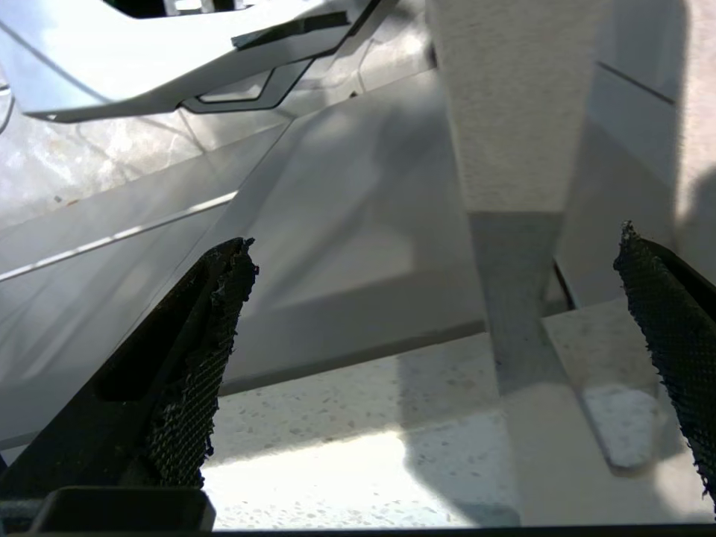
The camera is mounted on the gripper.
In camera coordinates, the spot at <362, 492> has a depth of 18.2 centimeters.
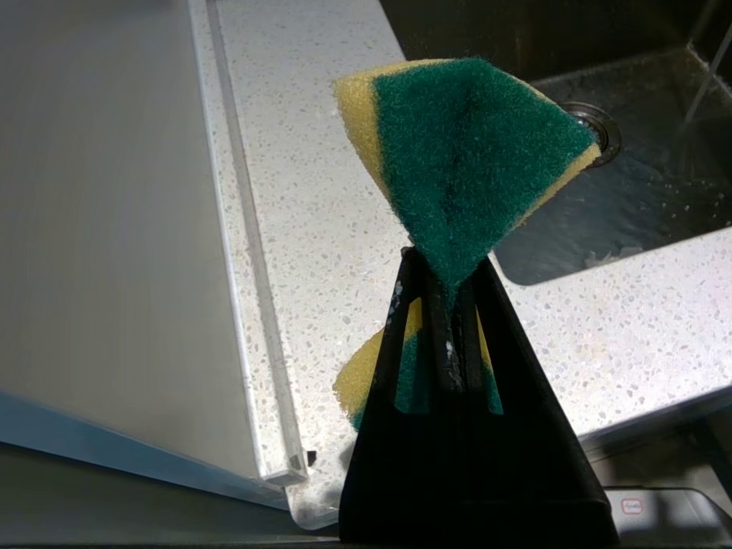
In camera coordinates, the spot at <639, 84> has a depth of 68.7 centimeters.
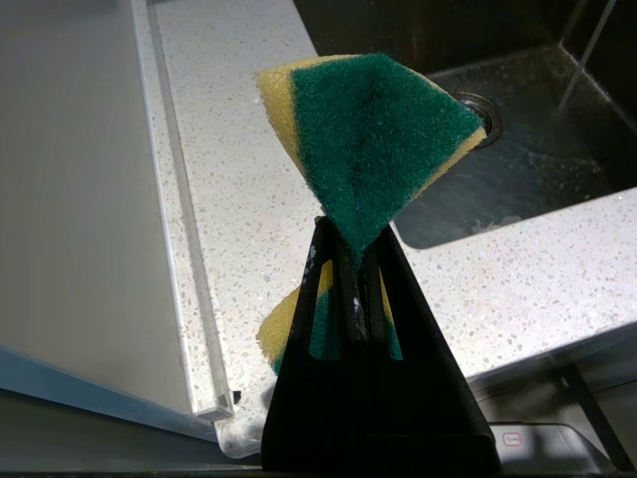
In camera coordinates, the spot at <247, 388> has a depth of 27.9 centimeters.
